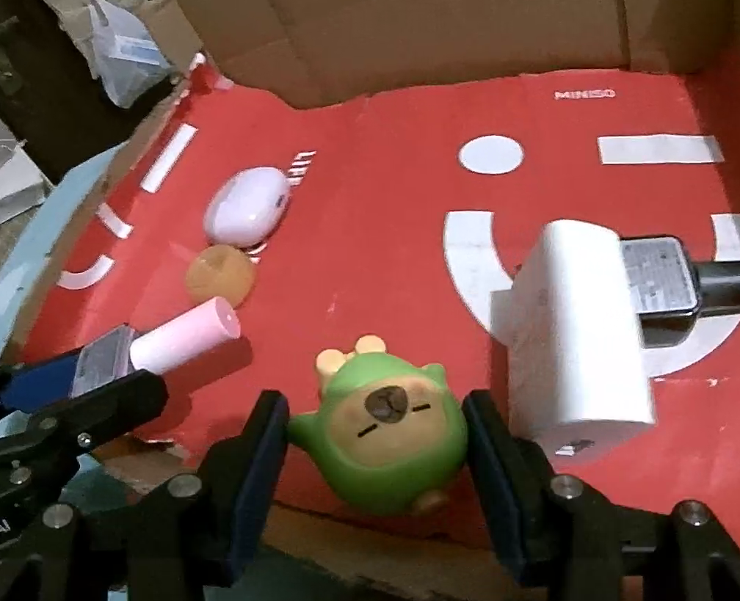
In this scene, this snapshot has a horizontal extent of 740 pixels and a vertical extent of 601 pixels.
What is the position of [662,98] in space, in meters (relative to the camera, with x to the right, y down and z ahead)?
(0.162, -0.110, 0.192)

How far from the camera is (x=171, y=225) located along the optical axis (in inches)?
9.74

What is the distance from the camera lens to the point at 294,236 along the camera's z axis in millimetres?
226

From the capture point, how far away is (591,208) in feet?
0.569

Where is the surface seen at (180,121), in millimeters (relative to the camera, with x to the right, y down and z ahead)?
(-129, -121, 269)

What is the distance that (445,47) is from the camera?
240 millimetres

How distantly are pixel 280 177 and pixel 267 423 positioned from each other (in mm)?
165

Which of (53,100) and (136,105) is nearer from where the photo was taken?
(53,100)

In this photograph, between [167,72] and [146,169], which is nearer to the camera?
[146,169]

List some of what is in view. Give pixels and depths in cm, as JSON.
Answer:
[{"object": "dark nail polish bottle", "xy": [694, 284], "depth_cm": 11.4}, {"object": "white charger block", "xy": [575, 327], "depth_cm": 10.4}]

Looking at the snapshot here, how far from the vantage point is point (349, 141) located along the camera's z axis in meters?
0.261

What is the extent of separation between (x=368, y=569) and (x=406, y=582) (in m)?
0.011

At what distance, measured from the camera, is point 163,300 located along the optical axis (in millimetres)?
227

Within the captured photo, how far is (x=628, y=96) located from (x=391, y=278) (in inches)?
6.72

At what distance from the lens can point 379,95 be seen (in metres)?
0.278

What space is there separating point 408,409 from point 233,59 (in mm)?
291

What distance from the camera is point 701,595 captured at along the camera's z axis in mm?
44

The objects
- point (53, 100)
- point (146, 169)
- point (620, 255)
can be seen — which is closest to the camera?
point (620, 255)
